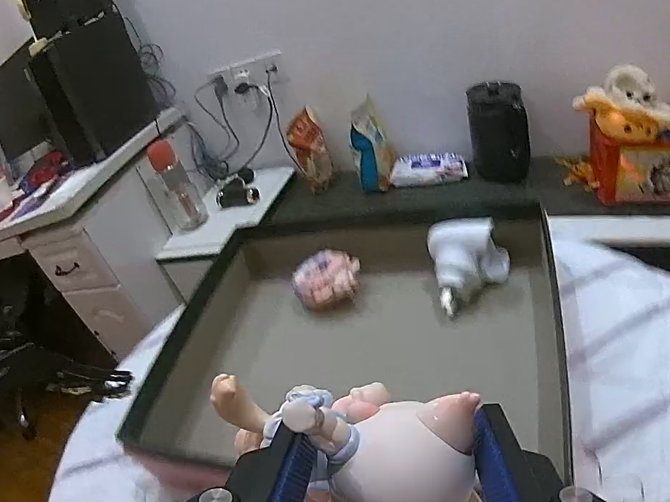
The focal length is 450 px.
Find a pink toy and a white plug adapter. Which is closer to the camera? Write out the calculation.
Pink toy: at (326, 280), depth ≈ 36.6 cm
White plug adapter: at (463, 259), depth ≈ 32.9 cm
Comparison: 32.9 < 36.6
Closer to the camera: white plug adapter
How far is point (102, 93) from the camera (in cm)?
90.0
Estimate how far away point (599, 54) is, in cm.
87.5
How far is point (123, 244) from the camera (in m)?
0.98
